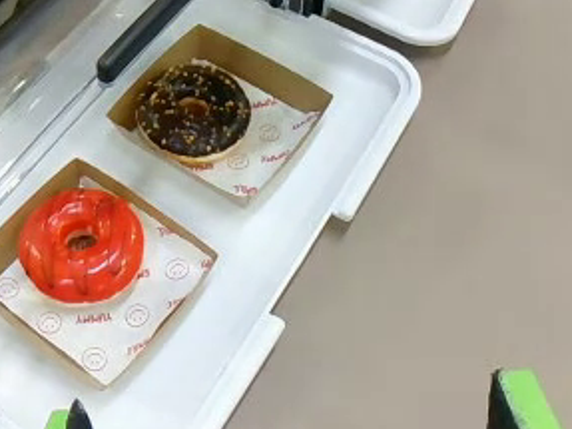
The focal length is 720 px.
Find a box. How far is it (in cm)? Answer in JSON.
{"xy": [114, 344], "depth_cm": 50.2}
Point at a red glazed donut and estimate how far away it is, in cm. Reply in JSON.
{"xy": [82, 238], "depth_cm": 51.8}
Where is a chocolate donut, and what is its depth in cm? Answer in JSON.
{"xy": [194, 108], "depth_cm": 58.6}
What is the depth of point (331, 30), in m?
0.65
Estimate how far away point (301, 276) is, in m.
0.55
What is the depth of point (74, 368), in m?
0.48
